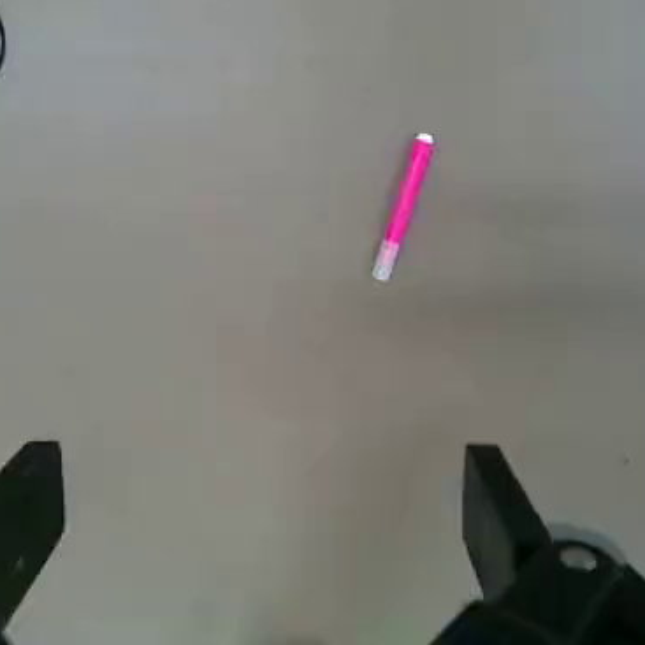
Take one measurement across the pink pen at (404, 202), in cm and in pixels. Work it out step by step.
True size ≈ 13.3 cm
Opposite edges: (380, 279), (427, 134)
Apparent size = √((427 − 380)² + (279 − 134)²) = 152 px
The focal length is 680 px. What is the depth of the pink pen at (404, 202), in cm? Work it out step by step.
Distance = focal length × true size / apparent size = 680 × 13.3 / 152 = 59.5 cm
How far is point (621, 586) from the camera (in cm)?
9.2
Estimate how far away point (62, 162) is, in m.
0.605
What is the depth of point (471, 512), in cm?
13.7
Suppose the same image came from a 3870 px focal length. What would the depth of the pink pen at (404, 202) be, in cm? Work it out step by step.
Distance = focal length × true size / apparent size = 3870 × 13.3 / 152 = 338.6 cm
